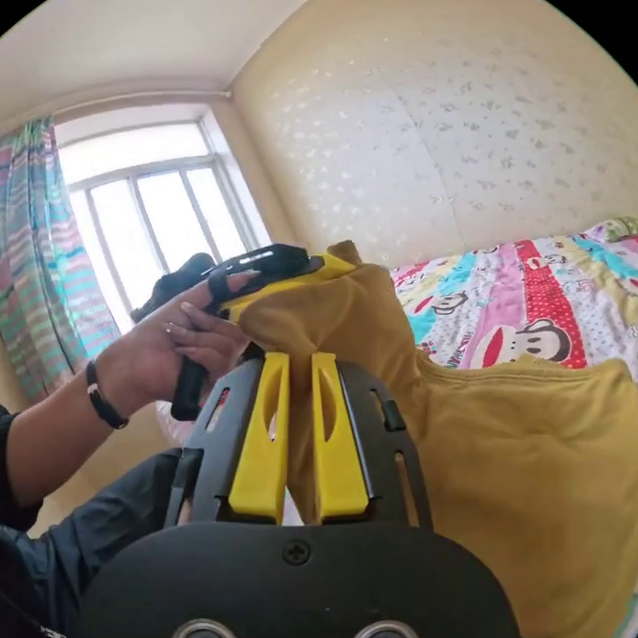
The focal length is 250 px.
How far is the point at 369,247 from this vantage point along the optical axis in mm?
1951

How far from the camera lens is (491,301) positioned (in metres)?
0.605

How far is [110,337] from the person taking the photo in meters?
1.141

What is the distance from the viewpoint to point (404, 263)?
1805 millimetres

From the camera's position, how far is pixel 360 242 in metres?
1.973

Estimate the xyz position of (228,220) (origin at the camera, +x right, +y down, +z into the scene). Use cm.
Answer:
(-83.3, -95.9, 217.6)

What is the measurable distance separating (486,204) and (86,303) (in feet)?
8.056

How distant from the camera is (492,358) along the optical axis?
37.5cm

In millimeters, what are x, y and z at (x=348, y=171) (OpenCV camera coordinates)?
(247, -1155, 1770)

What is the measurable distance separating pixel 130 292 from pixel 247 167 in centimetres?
155.3

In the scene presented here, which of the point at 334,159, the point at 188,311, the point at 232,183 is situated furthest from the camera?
the point at 232,183

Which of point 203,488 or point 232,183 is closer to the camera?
point 203,488

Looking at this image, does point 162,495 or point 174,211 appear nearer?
point 162,495

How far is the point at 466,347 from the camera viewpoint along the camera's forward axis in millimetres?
455

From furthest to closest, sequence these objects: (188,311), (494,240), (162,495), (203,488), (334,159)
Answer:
1. (334,159)
2. (494,240)
3. (162,495)
4. (188,311)
5. (203,488)

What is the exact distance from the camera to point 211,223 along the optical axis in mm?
2056

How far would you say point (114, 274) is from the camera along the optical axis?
1404 mm

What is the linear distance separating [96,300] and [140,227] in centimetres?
77.7

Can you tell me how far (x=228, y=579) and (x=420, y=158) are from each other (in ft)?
6.274

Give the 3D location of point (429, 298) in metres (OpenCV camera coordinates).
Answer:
(0.373, -0.077, 0.797)

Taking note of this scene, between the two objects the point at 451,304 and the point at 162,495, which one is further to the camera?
the point at 451,304

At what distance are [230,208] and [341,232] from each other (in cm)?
109.5

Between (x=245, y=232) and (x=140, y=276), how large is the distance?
1.049 m
